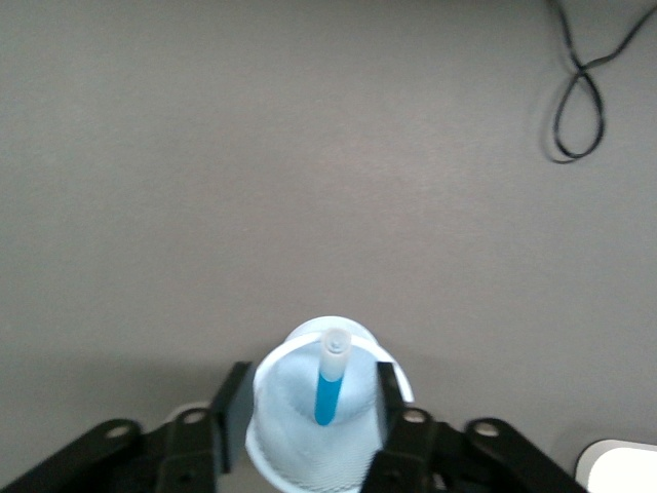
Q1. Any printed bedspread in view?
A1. No

